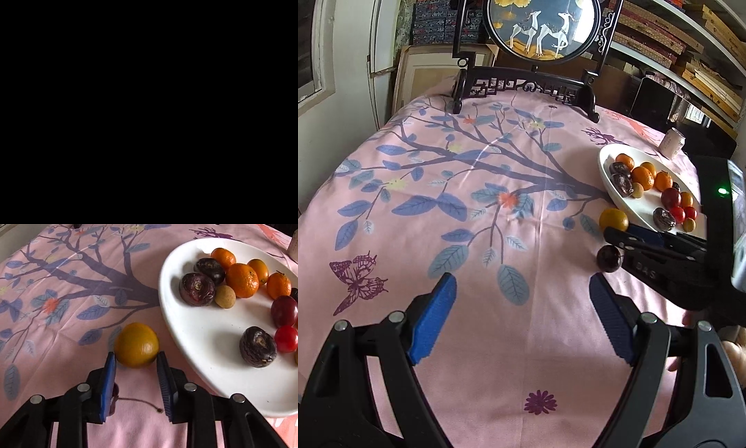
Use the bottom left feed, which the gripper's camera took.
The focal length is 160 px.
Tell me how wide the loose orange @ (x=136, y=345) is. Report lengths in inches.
About 1.3 in across.
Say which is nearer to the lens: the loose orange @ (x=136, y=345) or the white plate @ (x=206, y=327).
The loose orange, it seems.
